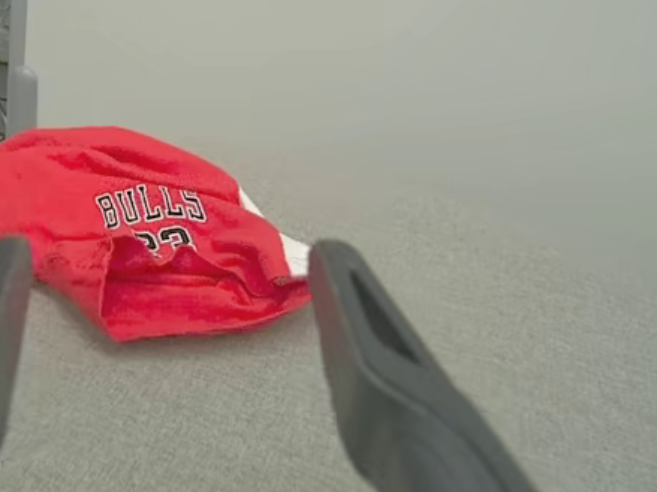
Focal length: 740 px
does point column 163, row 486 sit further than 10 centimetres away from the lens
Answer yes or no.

yes

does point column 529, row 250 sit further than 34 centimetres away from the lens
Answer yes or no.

yes

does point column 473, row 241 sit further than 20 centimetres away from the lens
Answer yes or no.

yes

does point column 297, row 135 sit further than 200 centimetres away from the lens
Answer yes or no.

no

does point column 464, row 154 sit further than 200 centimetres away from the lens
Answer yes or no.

no

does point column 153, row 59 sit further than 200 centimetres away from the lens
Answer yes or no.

no

